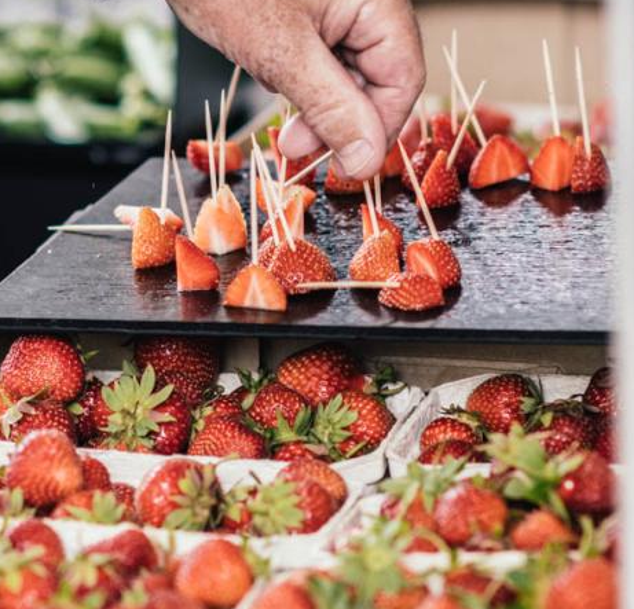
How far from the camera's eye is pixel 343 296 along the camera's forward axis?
2217mm

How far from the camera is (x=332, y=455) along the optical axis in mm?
2128

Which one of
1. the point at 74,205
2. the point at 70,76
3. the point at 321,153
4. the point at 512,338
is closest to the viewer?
the point at 512,338

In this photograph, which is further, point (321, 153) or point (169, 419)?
point (321, 153)

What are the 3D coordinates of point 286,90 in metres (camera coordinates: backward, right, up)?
(-2.22, -0.05, 0.34)

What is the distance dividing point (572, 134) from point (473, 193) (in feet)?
3.91

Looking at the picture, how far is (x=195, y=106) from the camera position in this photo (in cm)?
426

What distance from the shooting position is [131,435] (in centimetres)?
214

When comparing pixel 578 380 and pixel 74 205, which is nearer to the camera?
pixel 578 380

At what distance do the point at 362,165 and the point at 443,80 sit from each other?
10.8 feet

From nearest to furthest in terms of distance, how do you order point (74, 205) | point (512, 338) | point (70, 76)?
point (512, 338)
point (74, 205)
point (70, 76)

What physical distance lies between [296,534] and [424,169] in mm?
1328

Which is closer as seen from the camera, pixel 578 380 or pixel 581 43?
pixel 578 380

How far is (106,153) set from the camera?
14.3 ft

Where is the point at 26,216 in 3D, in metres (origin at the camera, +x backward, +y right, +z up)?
(-4.36, -0.90, 0.27)

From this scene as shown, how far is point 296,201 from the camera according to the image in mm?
2549

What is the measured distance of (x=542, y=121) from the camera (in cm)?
456

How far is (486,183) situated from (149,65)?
9.16 ft

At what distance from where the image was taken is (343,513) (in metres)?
1.87

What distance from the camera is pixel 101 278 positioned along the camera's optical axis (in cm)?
237

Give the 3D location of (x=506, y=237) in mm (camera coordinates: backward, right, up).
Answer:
(-2507, 337, 120)

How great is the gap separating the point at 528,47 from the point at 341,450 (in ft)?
11.9

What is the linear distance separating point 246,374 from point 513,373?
439 mm
